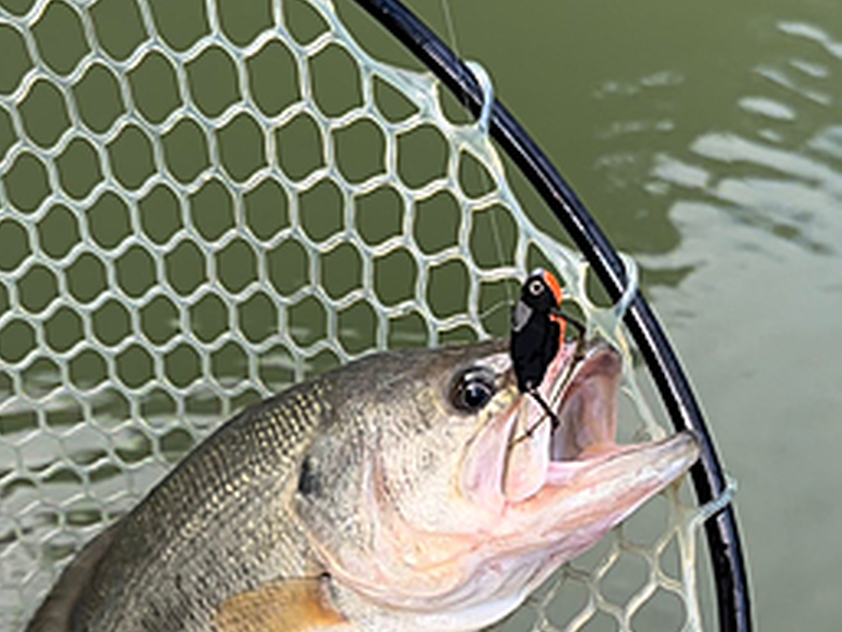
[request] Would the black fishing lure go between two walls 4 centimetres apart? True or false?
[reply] true
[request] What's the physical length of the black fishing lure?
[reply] about 5.0 centimetres
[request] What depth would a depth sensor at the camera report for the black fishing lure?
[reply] about 75.0 centimetres
